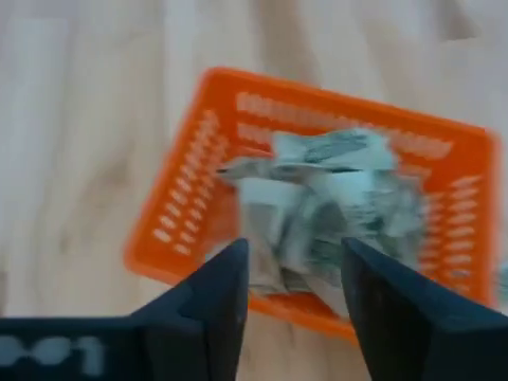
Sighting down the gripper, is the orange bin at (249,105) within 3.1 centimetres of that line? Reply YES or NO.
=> NO
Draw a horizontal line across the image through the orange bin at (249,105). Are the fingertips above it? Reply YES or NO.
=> NO
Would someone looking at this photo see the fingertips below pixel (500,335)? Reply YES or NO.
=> NO
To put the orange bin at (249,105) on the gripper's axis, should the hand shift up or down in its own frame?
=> up
